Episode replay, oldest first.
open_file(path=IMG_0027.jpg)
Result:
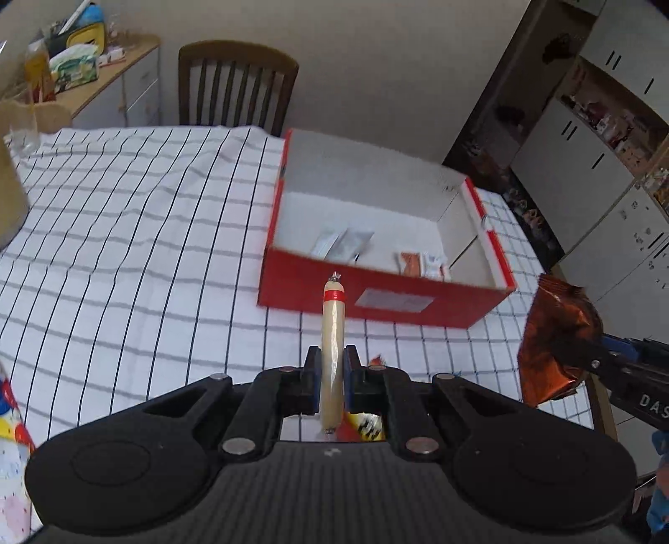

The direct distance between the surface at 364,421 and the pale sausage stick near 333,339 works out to 0.14 m.
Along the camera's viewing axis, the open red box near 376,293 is 0.32 m out.
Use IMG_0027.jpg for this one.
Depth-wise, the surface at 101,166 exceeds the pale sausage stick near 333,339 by 0.25 m.
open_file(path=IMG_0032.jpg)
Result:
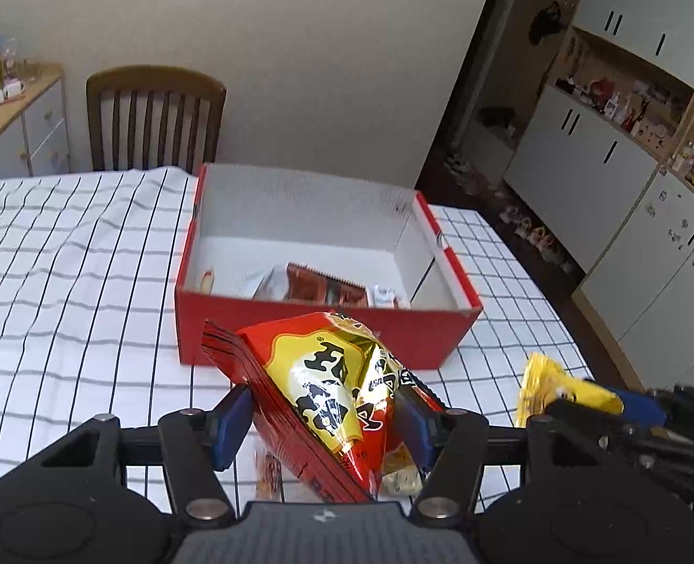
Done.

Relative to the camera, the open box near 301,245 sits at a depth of 0.54 m.
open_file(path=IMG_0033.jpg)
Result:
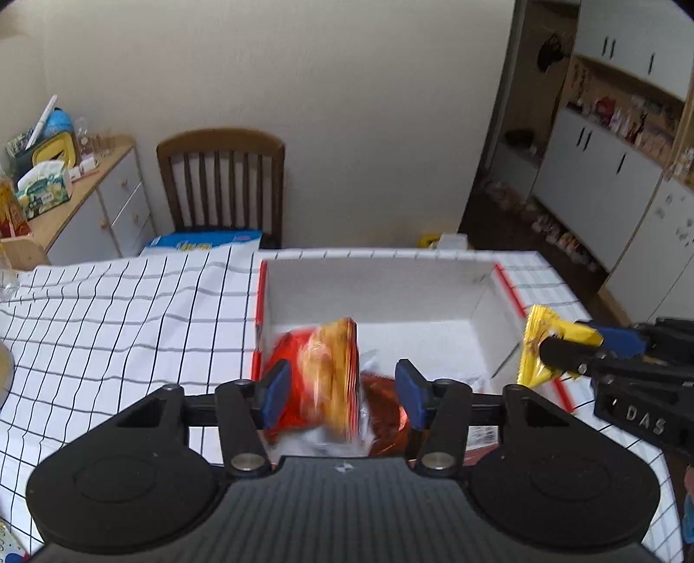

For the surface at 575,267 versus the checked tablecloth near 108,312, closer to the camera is the checked tablecloth near 108,312.
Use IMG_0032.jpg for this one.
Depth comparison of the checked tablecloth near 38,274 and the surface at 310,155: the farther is the surface at 310,155.
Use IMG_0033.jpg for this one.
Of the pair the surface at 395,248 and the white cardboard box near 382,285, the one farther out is the surface at 395,248.
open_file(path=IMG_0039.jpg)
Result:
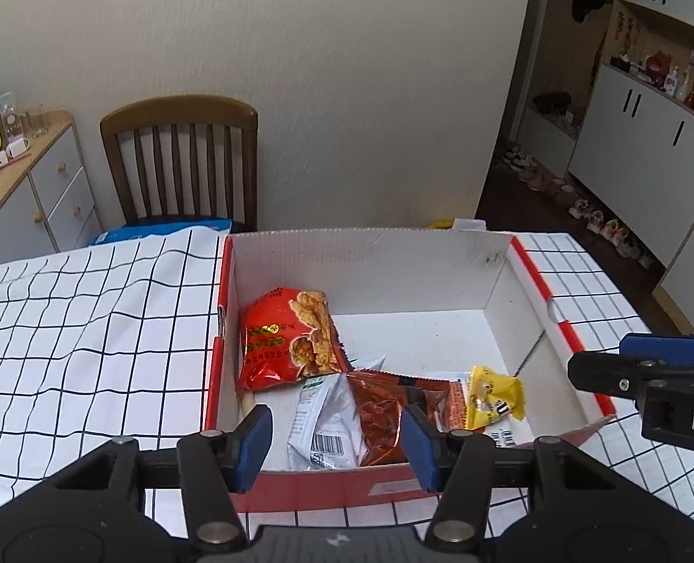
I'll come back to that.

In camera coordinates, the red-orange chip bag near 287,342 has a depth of 0.33 m.
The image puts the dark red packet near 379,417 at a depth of 0.30 m.
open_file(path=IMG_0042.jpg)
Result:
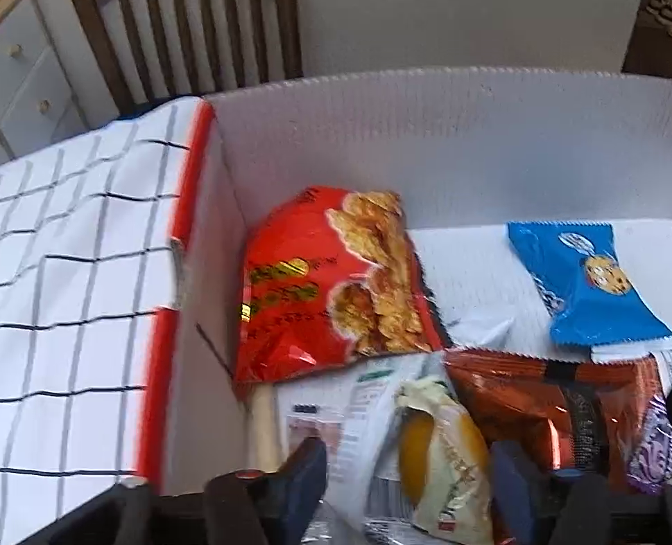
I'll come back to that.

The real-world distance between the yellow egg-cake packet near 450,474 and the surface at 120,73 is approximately 1.08 m.
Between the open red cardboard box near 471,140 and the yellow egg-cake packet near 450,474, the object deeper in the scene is the open red cardboard box.
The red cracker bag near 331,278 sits 0.22 m from the camera.
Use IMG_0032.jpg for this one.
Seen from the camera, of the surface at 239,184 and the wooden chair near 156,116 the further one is the wooden chair near 156,116.
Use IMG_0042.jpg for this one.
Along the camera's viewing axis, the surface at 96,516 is 0.08 m out.
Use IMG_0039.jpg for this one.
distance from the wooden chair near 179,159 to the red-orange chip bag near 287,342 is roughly 0.92 m
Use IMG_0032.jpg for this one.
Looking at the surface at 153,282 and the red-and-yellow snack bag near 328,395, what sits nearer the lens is the red-and-yellow snack bag near 328,395.
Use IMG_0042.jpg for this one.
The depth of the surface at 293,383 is 0.26 m.
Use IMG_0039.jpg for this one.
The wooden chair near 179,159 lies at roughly 1.04 m from the camera.
